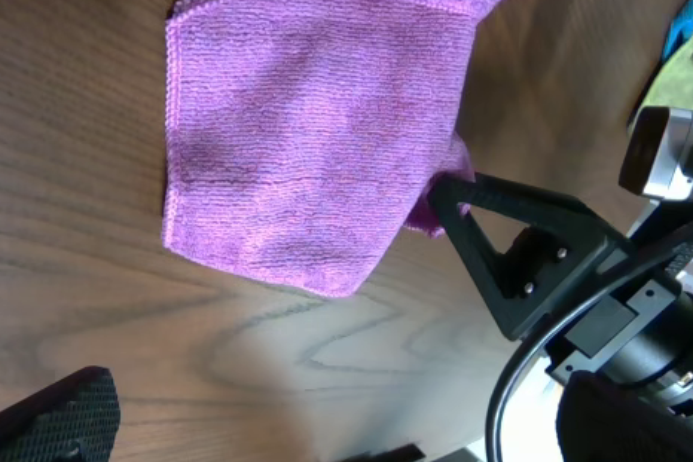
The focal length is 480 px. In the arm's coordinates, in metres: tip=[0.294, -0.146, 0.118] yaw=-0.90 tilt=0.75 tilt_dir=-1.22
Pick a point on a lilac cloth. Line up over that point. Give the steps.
Lilac cloth: pixel (320, 40)
Where the gripper would land: (86, 142)
Error right in the image ≈ 0.096 m
Error up in the image ≈ 0.020 m
Image right, in the arm's axes = (cos(yaw), sin(yaw)) = (cos(-0.90), sin(-0.90)) = (0.622, -0.783)
Image up, in the arm's axes = (-sin(yaw), cos(yaw)) = (0.783, 0.622)
Move = error right × image right + error up × image up = 0.096 × (0.622, -0.783) + 0.020 × (0.783, 0.622) = (0.075, -0.063) m
New position = tip + move = (0.294, -0.146) + (0.075, -0.063) = (0.369, -0.209) m
Distance to move = √(0.075² + (-0.063)²) = 0.098 m
Already lined up (within 0.02 m)? 0.098 ≥ 0.02, so no
